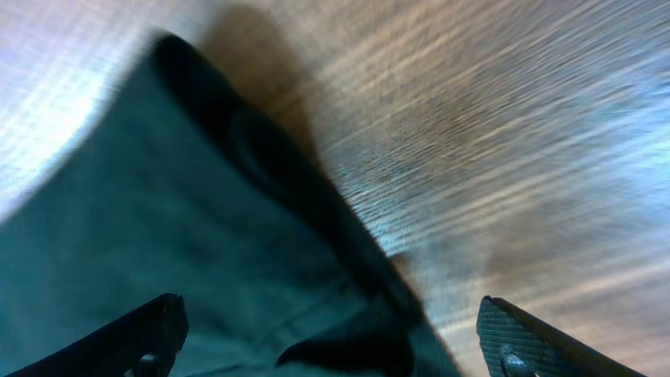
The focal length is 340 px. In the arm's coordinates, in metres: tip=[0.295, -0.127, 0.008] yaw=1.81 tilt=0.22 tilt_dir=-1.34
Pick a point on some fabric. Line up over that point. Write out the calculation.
Fabric: pixel (186, 208)
Spot straight below the gripper: (342, 276)
Gap right in the image ≈ -0.053 m
Gap up in the image ≈ 0.017 m
Image right, in the arm's axes = (cos(yaw), sin(yaw)) = (cos(1.81), sin(1.81)) = (-0.237, 0.972)
Image up, in the arm's axes = (-sin(yaw), cos(yaw)) = (-0.972, -0.237)
Move = gap right × image right + gap up × image up = -0.053 × (-0.237, 0.972) + 0.017 × (-0.972, -0.237) = (-0.004, -0.056) m
Target = tip + move = (0.295, -0.127) + (-0.004, -0.056) = (0.291, -0.183) m
Length of the move = √((-0.004)² + (-0.056)²) = 0.056 m
Lined up to begin with (within 0.02 m)? 0.056 ≥ 0.02, so no
